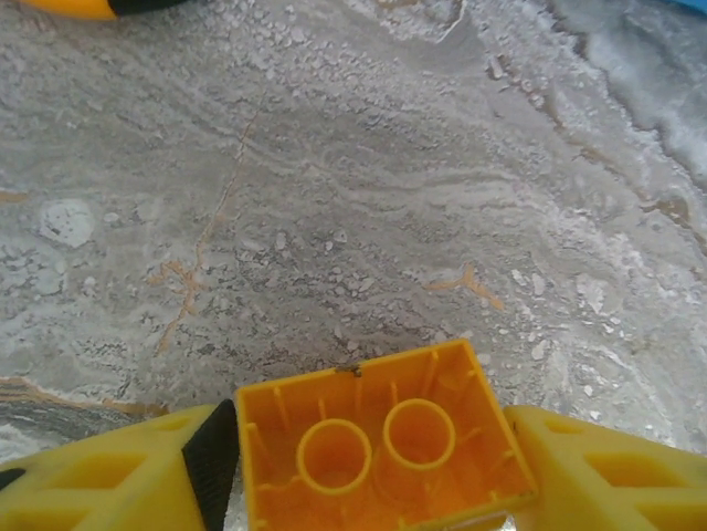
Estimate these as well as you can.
<question>Tell me the distance from the viewpoint to the spot at pixel (654, 23). Round it. Answer in a sentence.</question>
<answer>The spot at pixel (654, 23) sits 0.12 meters from the camera.</answer>
<question>From where this photo was taken, how far away is the orange brick at pixel (381, 444)? Round it. Answer in a sentence.</question>
<answer>Looking through the camera, the orange brick at pixel (381, 444) is about 0.08 meters away.</answer>
<question>Which is at a greater distance from the camera, the spot at pixel (335, 511) or the spot at pixel (562, 387)? Answer in a sentence.</question>
<answer>Out of the spot at pixel (335, 511) and the spot at pixel (562, 387), the one further from the camera is the spot at pixel (562, 387).</answer>
<question>Give the depth of the spot at pixel (236, 170) relative to the camera. Round it. Answer in a sentence.</question>
<answer>The estimated depth of the spot at pixel (236, 170) from the camera is 0.10 meters.</answer>
<question>Estimate the real-world distance between the orange brick at pixel (381, 444) and the spot at pixel (654, 23). Round it. Answer in a sentence.</question>
<answer>The 3D distance between the orange brick at pixel (381, 444) and the spot at pixel (654, 23) comes to 0.13 meters.</answer>
<question>What's the distance to the spot at pixel (165, 274) from the camera position? Round it. Answer in a sentence.</question>
<answer>The camera sees the spot at pixel (165, 274) at a depth of 0.09 meters.</answer>
<question>what depth is the spot at pixel (259, 97) at
Round it. Answer in a sentence.</question>
<answer>As far as I can tell, the spot at pixel (259, 97) is 0.10 meters from the camera.</answer>
